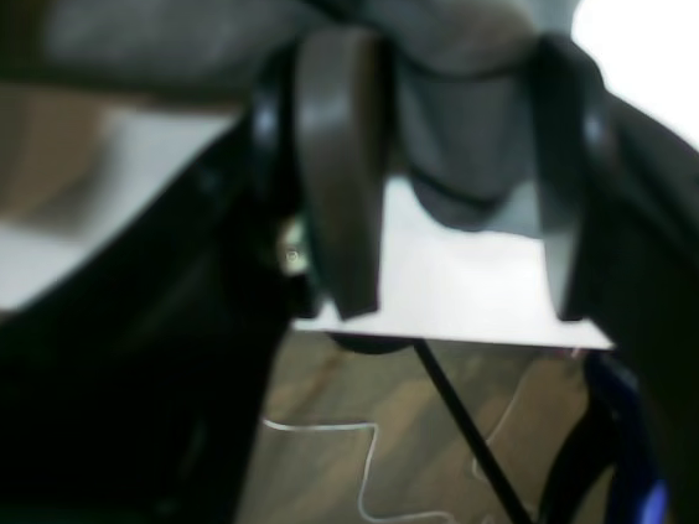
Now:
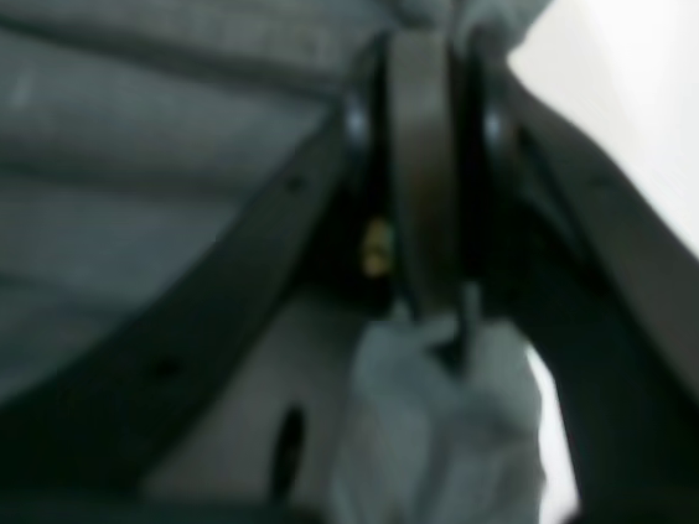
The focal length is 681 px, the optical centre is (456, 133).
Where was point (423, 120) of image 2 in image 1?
moved
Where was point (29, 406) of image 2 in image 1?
on the gripper
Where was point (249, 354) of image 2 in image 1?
on the gripper
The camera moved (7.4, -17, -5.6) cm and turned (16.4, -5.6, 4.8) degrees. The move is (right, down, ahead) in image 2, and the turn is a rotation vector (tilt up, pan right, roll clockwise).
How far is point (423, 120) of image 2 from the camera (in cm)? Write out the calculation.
Match in image 1: it moved, so can't triangulate
Depth by eye ≈ 9.6 cm
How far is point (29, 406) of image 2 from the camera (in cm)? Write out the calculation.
Match in image 1: it moves with the camera, so can't triangulate
Depth by eye ≈ 5.2 cm
